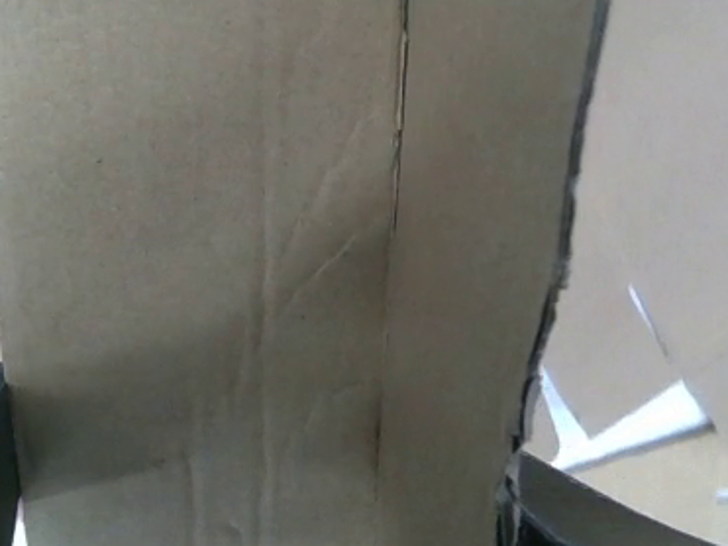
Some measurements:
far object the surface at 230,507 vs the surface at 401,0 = the surface at 230,507
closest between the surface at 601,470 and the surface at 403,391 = the surface at 403,391
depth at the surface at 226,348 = 13 cm
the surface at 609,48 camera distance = 39 cm
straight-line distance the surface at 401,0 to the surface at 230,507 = 8 cm
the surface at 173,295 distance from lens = 12 cm
